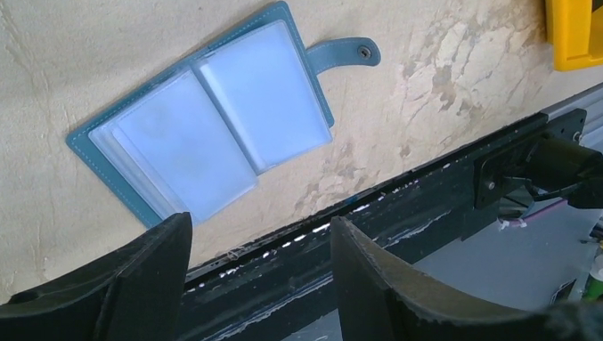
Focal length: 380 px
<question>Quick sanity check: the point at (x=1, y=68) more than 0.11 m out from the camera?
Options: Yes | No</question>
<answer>Yes</answer>
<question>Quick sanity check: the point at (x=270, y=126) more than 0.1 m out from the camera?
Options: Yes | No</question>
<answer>Yes</answer>
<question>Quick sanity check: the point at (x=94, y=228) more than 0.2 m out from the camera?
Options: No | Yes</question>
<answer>Yes</answer>
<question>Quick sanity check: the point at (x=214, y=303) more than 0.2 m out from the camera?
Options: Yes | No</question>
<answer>Yes</answer>
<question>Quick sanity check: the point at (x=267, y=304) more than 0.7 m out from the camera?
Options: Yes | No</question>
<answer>No</answer>
